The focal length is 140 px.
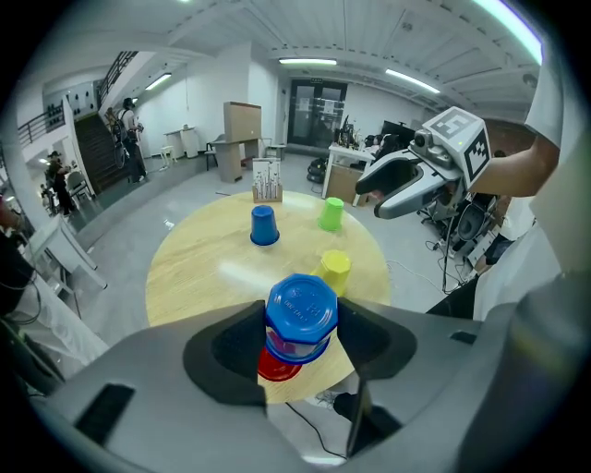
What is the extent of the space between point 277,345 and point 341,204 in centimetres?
34.1

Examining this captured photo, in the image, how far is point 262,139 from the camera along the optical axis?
2838 mm

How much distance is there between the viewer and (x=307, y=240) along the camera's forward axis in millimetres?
353

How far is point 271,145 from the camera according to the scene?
3.210 meters

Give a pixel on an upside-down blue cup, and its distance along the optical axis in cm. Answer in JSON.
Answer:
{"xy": [302, 313], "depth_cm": 7.9}

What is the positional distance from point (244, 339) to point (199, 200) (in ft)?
7.675

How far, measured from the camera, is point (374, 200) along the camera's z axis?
2294 mm

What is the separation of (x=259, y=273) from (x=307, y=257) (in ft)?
0.365

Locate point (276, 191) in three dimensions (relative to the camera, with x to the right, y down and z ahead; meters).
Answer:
(-0.072, -0.147, 0.474)

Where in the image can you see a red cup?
(278,367)

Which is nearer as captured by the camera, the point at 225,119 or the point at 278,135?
the point at 225,119

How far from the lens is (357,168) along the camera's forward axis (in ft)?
6.096

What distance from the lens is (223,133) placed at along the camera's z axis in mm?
2507

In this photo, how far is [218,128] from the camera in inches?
96.43

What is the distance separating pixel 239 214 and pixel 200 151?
3897mm

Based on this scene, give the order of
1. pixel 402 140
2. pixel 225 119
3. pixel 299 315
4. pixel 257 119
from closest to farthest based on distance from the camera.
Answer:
pixel 299 315
pixel 225 119
pixel 257 119
pixel 402 140

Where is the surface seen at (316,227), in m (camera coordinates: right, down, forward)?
(0.054, -0.017, 0.393)

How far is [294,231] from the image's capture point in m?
0.374

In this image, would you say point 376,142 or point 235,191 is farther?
point 376,142
